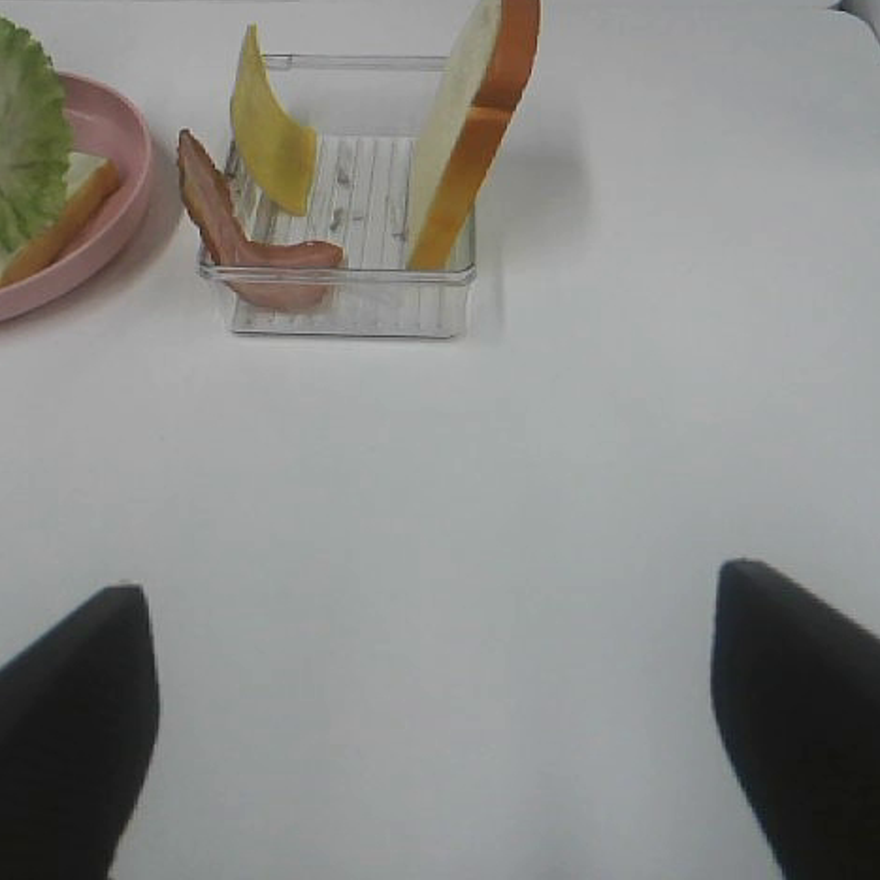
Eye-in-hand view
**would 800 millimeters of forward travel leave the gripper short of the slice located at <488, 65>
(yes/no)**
no

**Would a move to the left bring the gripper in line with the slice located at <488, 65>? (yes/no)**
no

